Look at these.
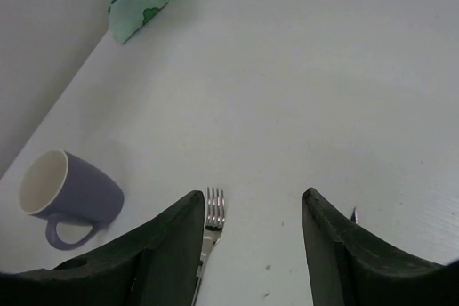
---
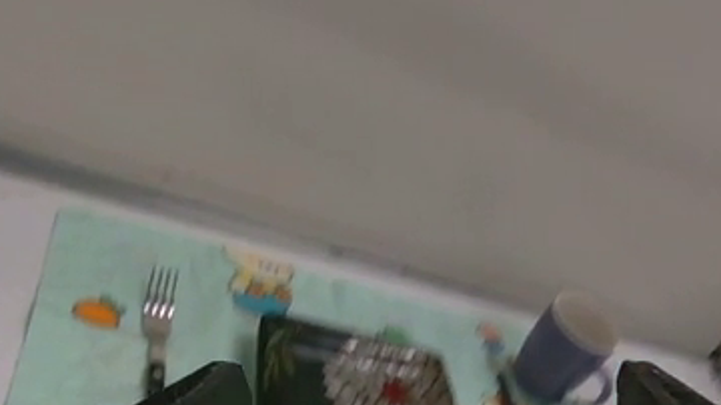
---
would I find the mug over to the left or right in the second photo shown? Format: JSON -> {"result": "right"}
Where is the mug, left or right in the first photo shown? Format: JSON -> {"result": "left"}
